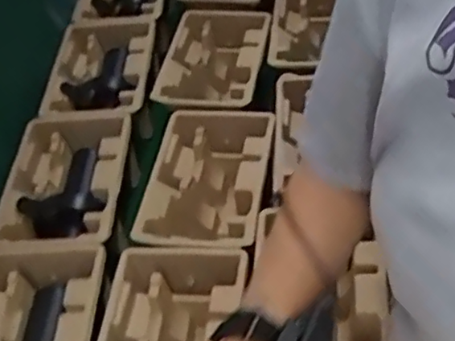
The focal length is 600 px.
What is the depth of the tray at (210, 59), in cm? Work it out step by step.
Endpoints: (150, 98), (270, 15)
Real size ~ 22.7 cm
Size in the image = sqrt((270 - 150)**2 + (98 - 15)**2) = 146 px
Depth = focal length * real size / size in the image = 600 * 22.7 / 146 = 93.3 cm
